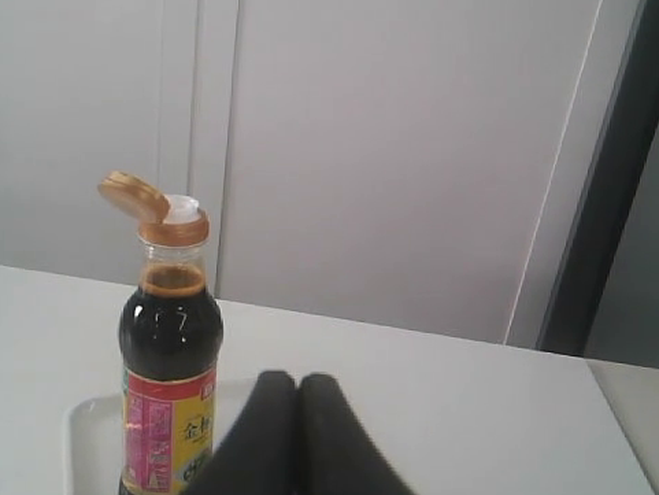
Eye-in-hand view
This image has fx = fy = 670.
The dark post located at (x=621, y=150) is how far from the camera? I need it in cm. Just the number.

103.6

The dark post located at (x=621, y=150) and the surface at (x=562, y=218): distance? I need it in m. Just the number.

0.150

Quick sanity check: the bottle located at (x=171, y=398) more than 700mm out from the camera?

no

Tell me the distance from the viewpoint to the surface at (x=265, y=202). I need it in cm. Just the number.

117.4

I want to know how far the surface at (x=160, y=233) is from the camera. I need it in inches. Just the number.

14.9

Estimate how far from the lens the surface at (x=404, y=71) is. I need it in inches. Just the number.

41.9

